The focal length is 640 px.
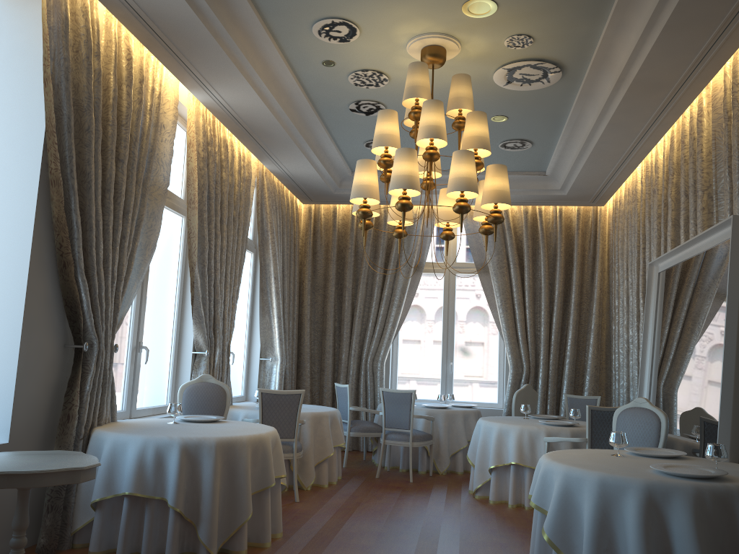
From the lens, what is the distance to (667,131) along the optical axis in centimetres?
743

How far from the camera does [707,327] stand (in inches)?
206

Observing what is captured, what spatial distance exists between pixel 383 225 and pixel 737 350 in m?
6.73

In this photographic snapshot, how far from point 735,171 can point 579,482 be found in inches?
123

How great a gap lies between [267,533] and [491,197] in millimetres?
3199

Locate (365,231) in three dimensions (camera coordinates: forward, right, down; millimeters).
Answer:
(5880, -36, -421)

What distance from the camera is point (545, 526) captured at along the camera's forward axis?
397cm

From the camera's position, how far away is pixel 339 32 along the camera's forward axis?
5.67 metres

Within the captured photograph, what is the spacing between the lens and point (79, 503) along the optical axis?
4.62 metres

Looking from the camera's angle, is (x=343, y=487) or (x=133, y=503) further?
(x=343, y=487)

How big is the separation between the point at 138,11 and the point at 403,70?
255 cm

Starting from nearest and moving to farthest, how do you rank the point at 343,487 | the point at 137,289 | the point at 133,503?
the point at 133,503, the point at 137,289, the point at 343,487

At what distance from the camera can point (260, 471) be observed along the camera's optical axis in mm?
4881

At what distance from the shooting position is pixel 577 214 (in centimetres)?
1030

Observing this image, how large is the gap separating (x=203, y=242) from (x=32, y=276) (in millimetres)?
2632

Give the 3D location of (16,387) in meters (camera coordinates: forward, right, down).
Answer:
(4.40, -2.43, 0.76)

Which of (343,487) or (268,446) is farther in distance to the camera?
(343,487)

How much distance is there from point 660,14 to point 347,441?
6.23 metres

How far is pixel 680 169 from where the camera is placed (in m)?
7.03

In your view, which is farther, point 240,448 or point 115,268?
point 115,268

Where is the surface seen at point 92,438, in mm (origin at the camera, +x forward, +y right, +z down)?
(4737, -2054, 1199)

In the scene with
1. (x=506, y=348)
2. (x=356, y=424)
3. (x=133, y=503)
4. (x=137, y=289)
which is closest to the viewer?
(x=133, y=503)

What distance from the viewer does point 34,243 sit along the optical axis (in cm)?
455
